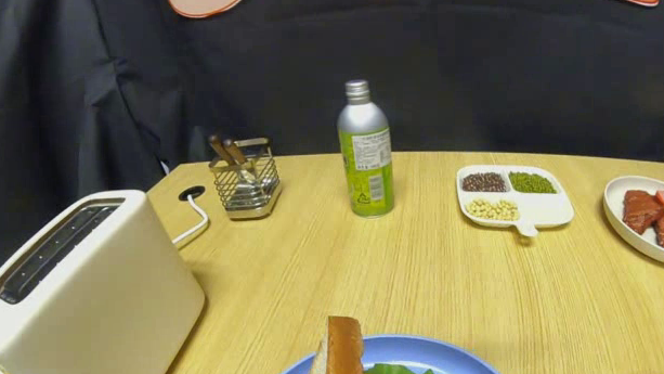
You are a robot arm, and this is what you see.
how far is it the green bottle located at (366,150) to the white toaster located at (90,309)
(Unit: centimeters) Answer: The distance is about 35.7 cm.
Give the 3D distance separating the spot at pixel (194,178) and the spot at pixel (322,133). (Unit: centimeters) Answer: roughly 30.7 cm
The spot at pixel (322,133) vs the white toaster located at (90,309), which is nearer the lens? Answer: Looks like the white toaster located at (90,309).
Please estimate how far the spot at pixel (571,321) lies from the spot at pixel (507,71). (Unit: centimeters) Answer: That's roughly 53.0 cm.
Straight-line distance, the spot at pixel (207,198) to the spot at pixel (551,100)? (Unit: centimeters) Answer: The distance is about 69.3 cm.
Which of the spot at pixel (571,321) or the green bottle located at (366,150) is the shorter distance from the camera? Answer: I'd say the spot at pixel (571,321).
